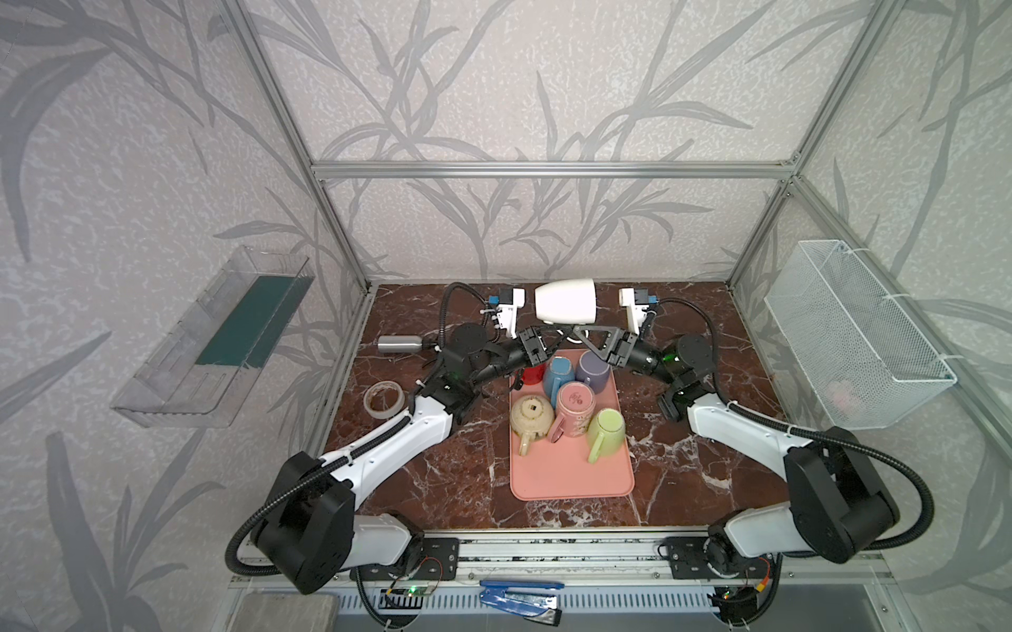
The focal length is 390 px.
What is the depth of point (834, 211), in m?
0.873
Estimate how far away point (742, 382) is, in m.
1.010
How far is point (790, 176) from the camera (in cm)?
96.8
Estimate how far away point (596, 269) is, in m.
1.256
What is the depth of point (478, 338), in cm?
59.0
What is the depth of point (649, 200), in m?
1.068
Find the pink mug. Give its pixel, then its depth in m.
(575, 397), 0.856 m
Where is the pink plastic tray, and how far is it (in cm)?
(608, 398), 98.2 cm
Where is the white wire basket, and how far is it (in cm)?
(842, 356), 81.7 cm
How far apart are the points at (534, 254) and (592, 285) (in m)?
0.551
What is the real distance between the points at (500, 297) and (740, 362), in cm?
74.8
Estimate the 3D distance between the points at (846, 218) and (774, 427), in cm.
60.8
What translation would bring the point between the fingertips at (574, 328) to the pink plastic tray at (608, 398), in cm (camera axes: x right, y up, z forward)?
11.7, -18.6, 27.6
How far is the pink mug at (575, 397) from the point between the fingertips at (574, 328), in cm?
21.8
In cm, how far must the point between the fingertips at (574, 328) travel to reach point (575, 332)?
1.1
